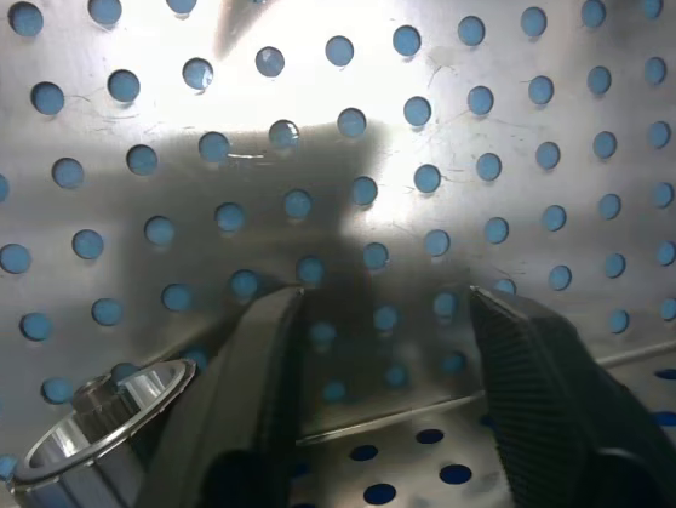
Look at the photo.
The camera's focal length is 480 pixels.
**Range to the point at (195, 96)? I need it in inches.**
Roughly 4.0 in.

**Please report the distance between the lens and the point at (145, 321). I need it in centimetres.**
10.6 cm from the camera.

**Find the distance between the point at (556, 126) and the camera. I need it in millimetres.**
116 mm, roughly.

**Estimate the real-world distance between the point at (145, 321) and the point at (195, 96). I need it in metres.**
It's about 0.051 m.

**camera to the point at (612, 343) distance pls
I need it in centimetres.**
It's about 12.6 cm away.

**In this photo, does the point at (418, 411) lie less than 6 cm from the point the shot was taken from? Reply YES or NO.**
NO

